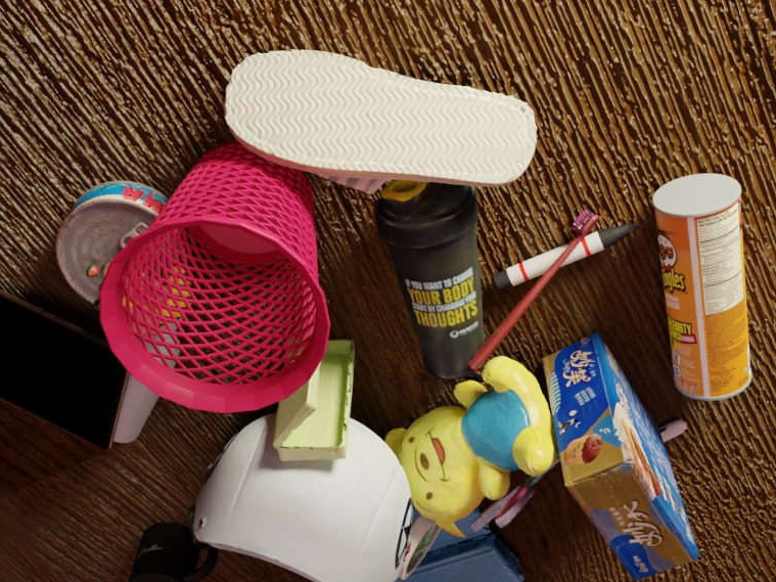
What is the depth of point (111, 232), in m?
0.924
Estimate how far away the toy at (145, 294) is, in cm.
92.7
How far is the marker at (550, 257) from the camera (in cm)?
92.7
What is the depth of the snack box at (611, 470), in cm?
95.3
